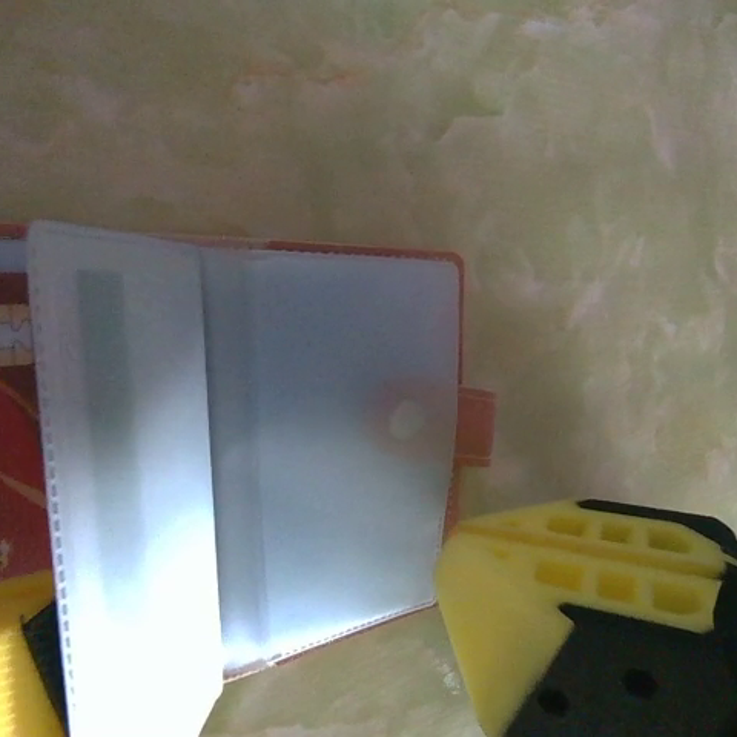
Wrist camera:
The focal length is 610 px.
### Find the gripper-frame vertical offset from the pointing axis to the chip at (x=2, y=335). A rough figure will do.
up 26 millimeters

### Could you work out how far sideways the hand needs to shift to line up with the chip at (x=2, y=335)? A rough figure will do.
left 75 millimeters

### Is the holder at (x=330, y=446) inside 100 millimeters of the manipulator's finger tips?
yes

### Could you estimate how far the chip at (x=2, y=335) is from the camera? A rough figure will do.
roughly 105 millimeters

